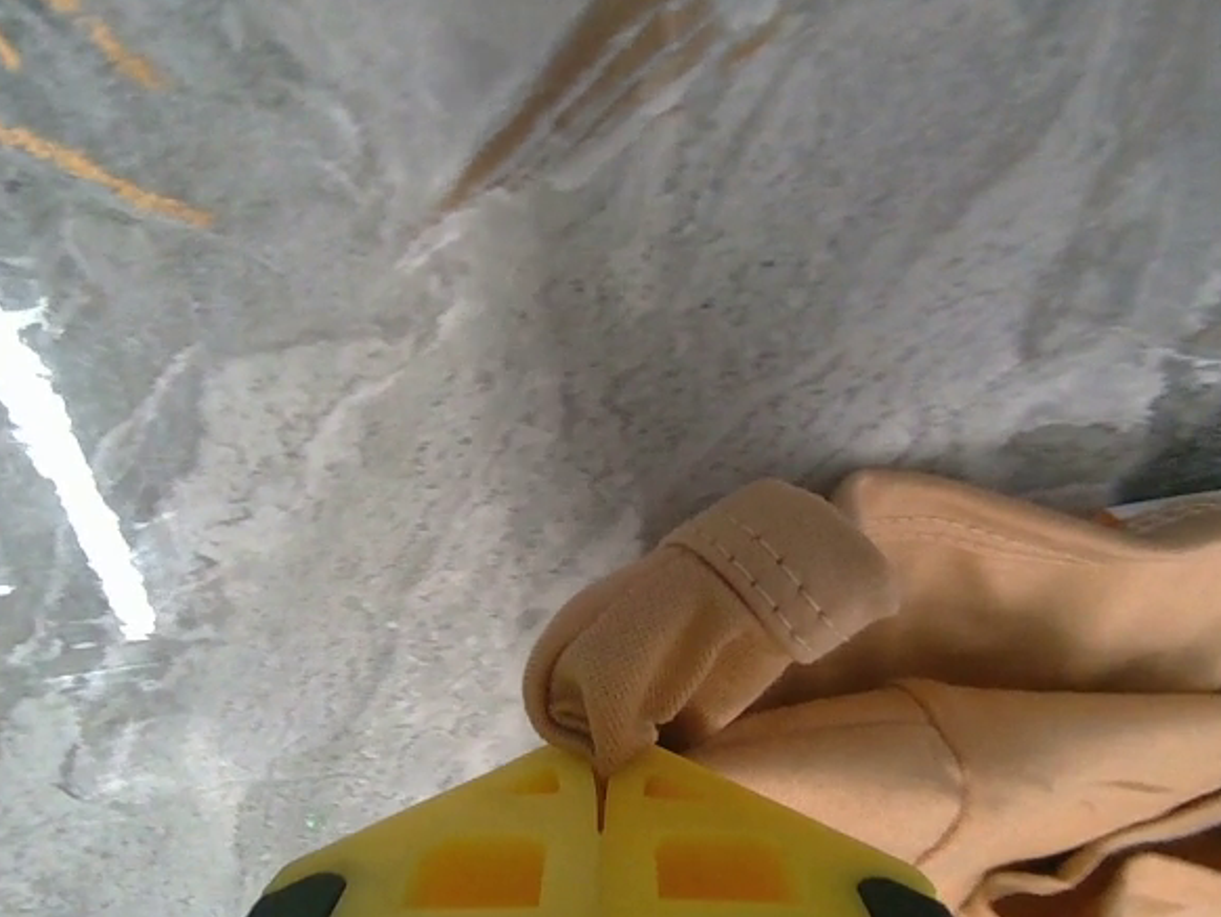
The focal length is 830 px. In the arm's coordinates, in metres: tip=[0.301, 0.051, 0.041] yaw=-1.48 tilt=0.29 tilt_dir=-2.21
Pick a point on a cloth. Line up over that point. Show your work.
Cloth: pixel (689, 638)
Going straight down, the gripper lands at: (549, 611)
Gap right in the picture ≈ 0.012 m
Gap up in the picture ≈ 0.016 m (measured in the arm's xy plane; from this camera angle, the point appears below the landing spot)
Picture right, in the arm's axes = (cos(yaw), sin(yaw)) = (cos(-1.48), sin(-1.48)) = (0.091, -0.996)
Picture up, in the arm's axes = (-sin(yaw), cos(yaw)) = (0.996, 0.091)
Move = gap right * picture right + gap up * picture up = 0.012 * (0.091, -0.996) + 0.016 * (0.996, 0.091) = (0.017, -0.010) m
Goal = tip + move = (0.301, 0.051) + (0.017, -0.010) = (0.318, 0.041) m
Distance to move = sqrt(0.017^2 + (-0.010)^2) = 0.01972 m
Already lined up (within 0.02 m)? 0.01972 < 0.02, so yes
